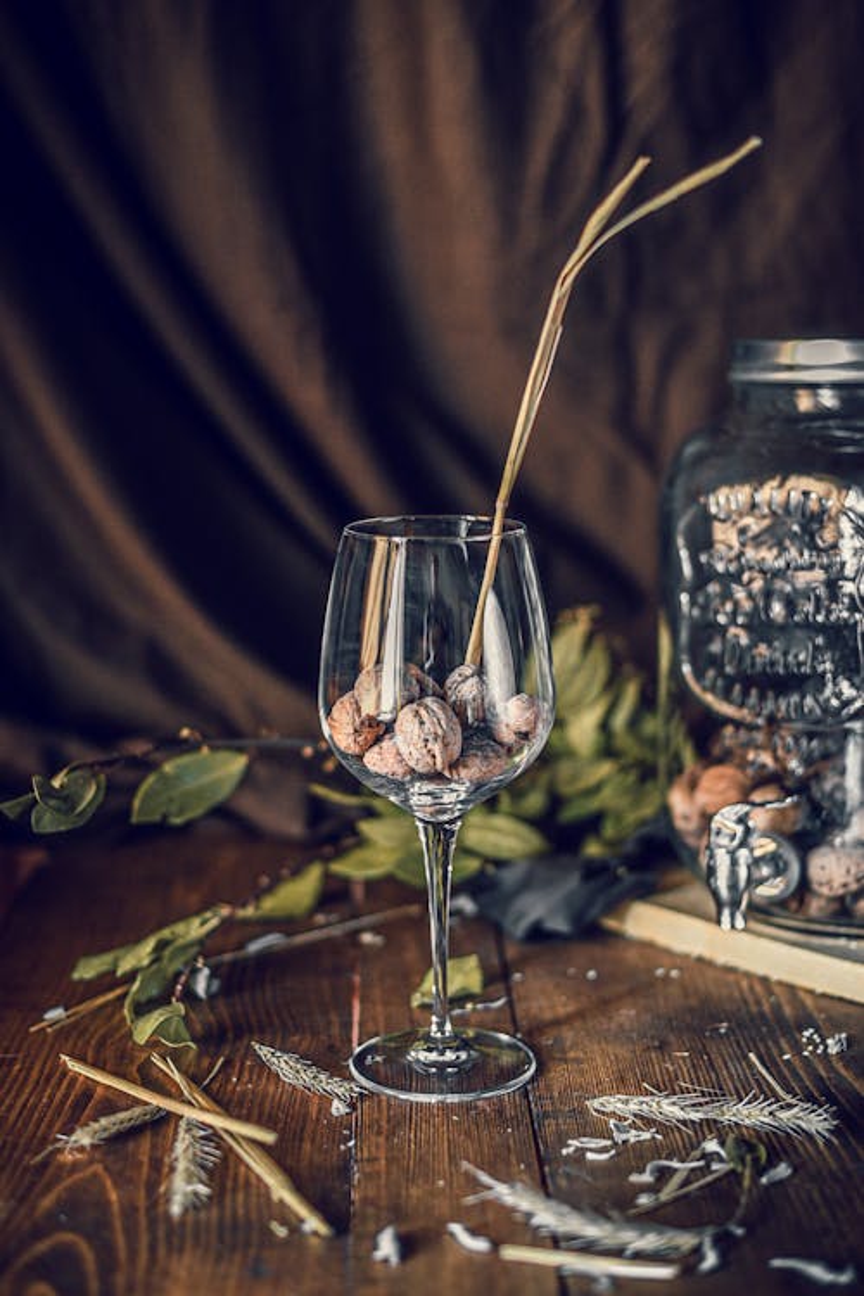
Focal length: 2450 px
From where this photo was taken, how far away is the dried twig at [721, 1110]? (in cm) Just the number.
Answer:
89.6
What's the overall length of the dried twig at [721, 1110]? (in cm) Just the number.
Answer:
9.1
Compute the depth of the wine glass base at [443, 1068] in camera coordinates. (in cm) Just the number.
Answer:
93.4
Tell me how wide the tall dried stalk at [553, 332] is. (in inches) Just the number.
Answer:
0.3
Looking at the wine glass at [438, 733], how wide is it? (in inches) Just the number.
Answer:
3.1
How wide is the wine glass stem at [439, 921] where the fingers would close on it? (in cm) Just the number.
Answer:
0.7
